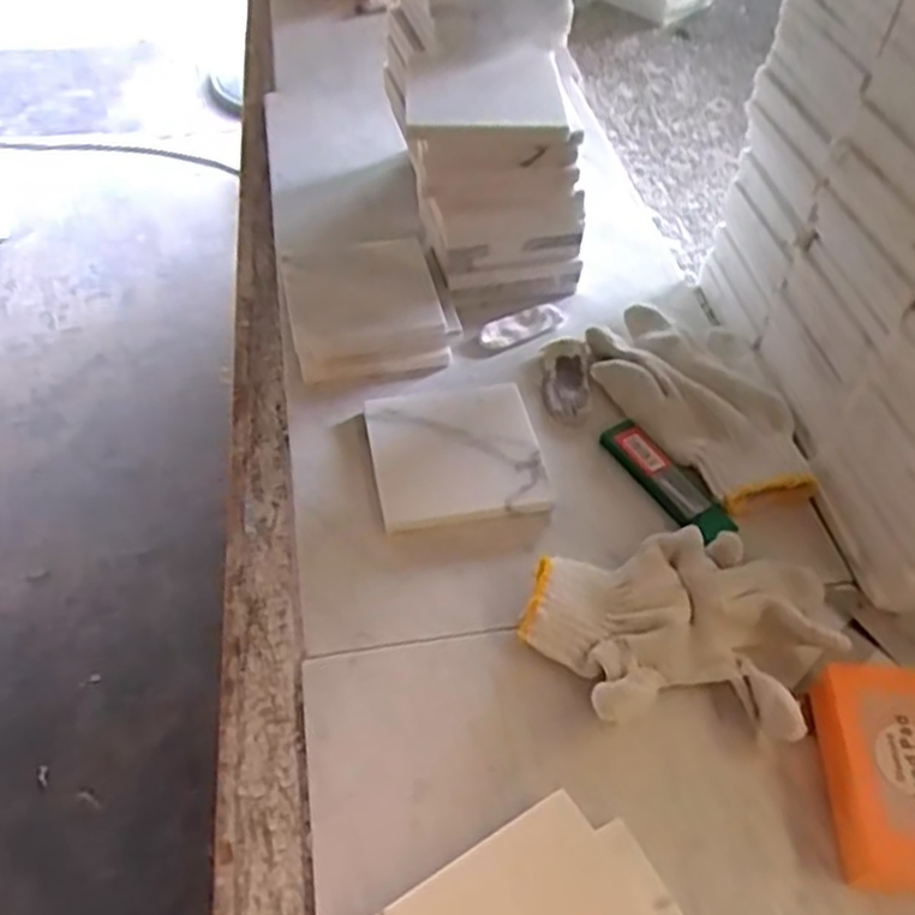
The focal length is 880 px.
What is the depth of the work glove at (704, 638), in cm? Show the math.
Opposite edges: (523, 611), (851, 647)
Physical span ≈ 16.7 cm
Span in the image = √((851 - 523)² + (647 - 611)²) = 330 px
Distance = focal length · physical span / span in the image = 880 · 16.7 / 330 = 44.5 cm
